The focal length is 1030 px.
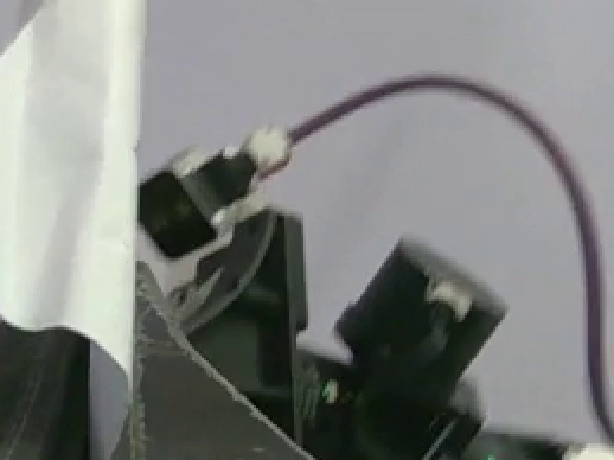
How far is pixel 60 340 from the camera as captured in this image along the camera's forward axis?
105mm

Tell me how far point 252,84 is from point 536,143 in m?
0.23

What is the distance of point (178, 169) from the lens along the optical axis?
470mm

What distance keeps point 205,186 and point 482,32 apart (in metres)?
0.43

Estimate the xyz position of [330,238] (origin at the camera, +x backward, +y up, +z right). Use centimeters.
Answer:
(-86.6, -0.6, 1.6)

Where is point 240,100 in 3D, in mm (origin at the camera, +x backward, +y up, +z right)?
(-876, 111, -59)

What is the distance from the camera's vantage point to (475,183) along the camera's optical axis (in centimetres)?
83.5

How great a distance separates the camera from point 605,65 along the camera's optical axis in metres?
0.81

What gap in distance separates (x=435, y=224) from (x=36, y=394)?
764mm

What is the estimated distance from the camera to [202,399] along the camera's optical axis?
9.2cm

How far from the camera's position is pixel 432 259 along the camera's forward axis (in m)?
0.45

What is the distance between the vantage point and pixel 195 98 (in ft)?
2.91

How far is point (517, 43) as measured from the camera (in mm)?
821

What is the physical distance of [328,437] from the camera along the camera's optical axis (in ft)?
1.46

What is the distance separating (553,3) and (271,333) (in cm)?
50.7

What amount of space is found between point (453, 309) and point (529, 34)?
43.6 centimetres

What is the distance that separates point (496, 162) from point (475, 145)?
2.1cm

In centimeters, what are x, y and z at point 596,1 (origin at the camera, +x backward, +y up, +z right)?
(-80.8, 17.4, 21.4)
